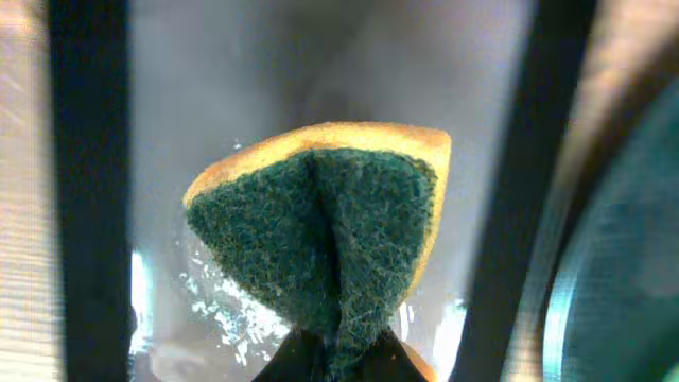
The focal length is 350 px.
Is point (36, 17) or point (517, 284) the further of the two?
point (517, 284)

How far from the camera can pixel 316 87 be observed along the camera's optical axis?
15.2 cm

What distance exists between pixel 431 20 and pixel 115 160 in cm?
15.4

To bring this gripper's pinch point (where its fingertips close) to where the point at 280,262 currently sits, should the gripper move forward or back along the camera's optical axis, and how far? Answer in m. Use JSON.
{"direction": "back", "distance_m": 0.024}

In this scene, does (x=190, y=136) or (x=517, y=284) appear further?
(x=517, y=284)

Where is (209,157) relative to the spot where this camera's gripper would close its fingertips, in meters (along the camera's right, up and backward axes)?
(-0.059, 0.050, -0.062)

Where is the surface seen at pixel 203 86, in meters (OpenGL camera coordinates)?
(-0.061, 0.046, -0.150)

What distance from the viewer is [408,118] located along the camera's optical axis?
0.16 metres

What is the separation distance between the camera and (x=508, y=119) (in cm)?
15.9

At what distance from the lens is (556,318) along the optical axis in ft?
0.59

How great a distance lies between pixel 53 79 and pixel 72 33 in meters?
0.02

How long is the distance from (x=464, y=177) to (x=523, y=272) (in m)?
0.06

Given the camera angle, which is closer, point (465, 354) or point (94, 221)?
point (94, 221)

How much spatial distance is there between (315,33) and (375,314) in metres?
0.12

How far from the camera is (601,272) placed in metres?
0.17

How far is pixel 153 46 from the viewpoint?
0.478 feet

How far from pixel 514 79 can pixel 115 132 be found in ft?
0.59

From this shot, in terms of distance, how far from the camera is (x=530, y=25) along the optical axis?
0.15 m

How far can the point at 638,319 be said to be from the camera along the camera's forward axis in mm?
181

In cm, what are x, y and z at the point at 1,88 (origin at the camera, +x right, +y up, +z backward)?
(-14.8, 4.5, -14.9)

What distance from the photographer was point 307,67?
5.92 inches

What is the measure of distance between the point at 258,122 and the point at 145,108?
0.163 ft

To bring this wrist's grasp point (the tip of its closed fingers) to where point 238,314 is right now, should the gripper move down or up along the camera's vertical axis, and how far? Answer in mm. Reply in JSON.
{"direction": "down", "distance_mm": 29}

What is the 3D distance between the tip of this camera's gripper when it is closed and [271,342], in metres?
0.10

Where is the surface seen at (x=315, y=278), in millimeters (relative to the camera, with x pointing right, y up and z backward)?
(-5, -18, -73)
